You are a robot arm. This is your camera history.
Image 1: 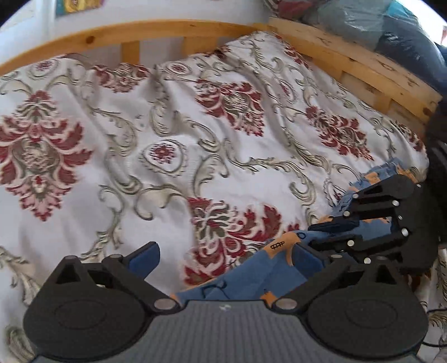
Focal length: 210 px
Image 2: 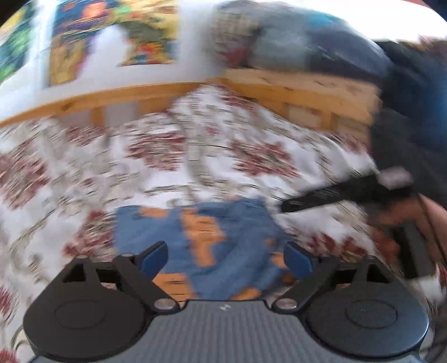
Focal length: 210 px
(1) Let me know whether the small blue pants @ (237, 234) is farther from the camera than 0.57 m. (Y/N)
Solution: N
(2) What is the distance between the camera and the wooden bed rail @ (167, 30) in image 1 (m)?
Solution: 0.411 m
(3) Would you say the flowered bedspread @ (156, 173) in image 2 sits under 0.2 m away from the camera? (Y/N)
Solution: N
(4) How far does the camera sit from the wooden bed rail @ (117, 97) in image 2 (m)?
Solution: 0.587 m
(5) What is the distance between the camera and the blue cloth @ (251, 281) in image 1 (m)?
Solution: 0.179 m
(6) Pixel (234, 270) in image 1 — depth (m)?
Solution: 0.185 m
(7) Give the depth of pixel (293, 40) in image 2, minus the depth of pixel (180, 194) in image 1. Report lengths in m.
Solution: 0.245 m
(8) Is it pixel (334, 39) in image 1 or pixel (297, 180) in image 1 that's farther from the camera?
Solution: pixel (334, 39) in image 1
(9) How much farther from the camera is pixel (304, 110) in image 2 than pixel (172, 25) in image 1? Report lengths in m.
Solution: 0.207 m
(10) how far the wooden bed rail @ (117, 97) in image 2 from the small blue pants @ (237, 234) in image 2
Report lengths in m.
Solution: 0.640 m
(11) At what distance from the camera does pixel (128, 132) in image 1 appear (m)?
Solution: 0.299 m
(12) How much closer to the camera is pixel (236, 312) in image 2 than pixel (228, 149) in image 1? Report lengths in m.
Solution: 0.269 m
